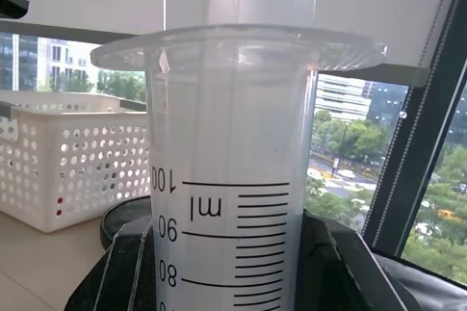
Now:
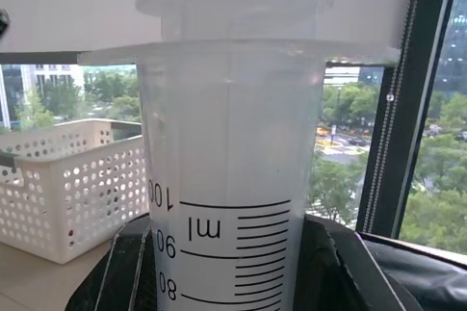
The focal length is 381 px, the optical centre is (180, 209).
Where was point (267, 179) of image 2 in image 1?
moved
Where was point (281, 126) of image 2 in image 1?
moved
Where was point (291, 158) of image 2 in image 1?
moved
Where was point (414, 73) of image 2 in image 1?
[430, 104]
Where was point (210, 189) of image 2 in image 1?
moved
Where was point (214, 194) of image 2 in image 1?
moved
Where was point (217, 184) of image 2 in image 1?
moved
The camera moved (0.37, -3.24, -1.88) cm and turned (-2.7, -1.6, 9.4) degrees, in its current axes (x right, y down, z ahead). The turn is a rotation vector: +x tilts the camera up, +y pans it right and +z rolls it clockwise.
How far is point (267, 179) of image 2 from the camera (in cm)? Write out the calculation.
Same point in image 1: it moved, so can't triangulate
Depth by eye ≈ 6.8 cm
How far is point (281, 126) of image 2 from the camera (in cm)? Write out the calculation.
Same point in image 1: it moved, so can't triangulate
Depth by eye ≈ 6.7 cm
